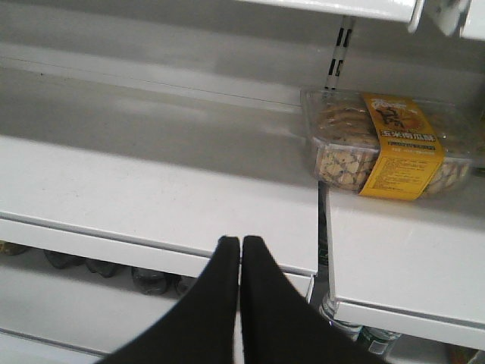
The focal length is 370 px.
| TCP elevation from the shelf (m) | 0.227 |
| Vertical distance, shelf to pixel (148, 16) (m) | 0.133 |
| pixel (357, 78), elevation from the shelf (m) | 0.076 |
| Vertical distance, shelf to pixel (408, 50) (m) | 0.133 |
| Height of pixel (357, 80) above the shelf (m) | 0.073 |
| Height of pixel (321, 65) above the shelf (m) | 0.091 |
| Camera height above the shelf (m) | 0.325 |
